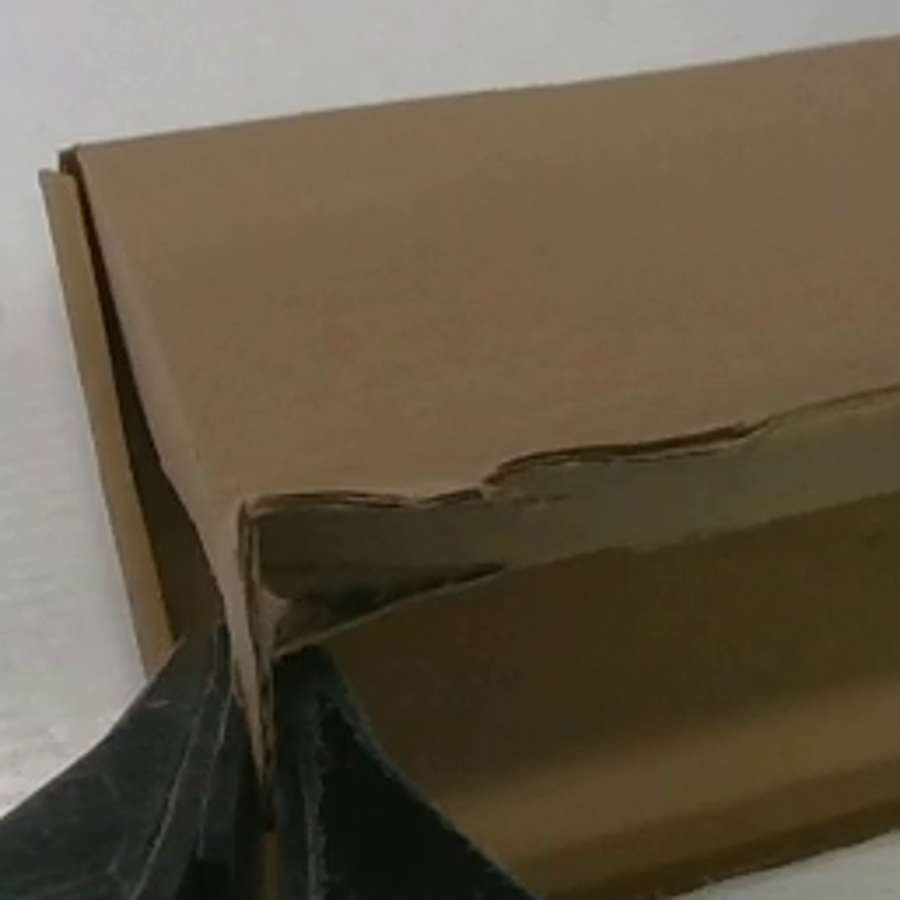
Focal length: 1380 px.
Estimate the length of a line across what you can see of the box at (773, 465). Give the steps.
Real span ≈ 13.8 cm
Opposite edges: (721, 67), (824, 845)
Span in pixels = √((824 - 721)² + (845 - 67)²) = 785 px
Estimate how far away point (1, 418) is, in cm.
23.9
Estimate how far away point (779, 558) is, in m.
0.245
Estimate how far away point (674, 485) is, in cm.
13.9
